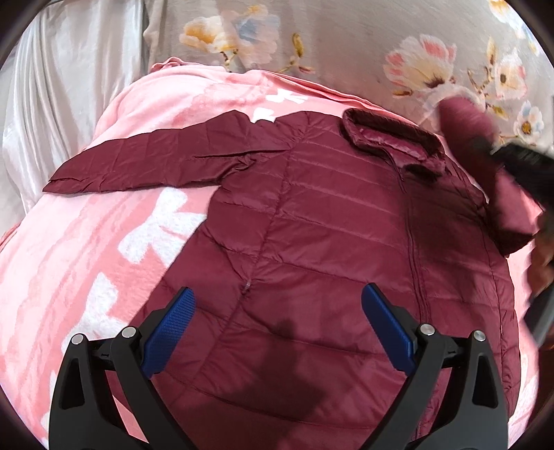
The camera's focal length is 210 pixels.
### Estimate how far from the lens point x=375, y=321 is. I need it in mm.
89

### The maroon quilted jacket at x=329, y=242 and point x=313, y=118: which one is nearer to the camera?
maroon quilted jacket at x=329, y=242

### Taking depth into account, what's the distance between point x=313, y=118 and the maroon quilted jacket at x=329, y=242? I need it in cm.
28.2

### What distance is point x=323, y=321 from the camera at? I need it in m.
0.155

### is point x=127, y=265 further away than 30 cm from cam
nope

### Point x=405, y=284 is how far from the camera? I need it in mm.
180

